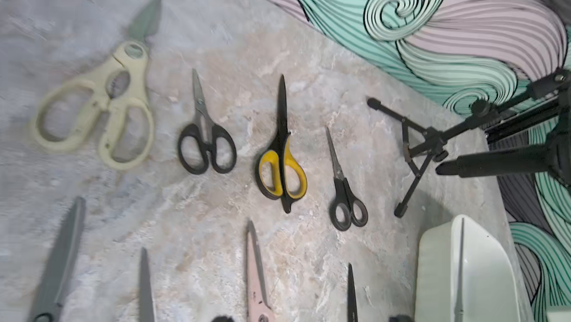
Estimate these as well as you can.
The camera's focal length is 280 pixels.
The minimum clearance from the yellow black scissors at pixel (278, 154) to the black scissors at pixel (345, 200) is 1.9 inches.
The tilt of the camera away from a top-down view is 37°.
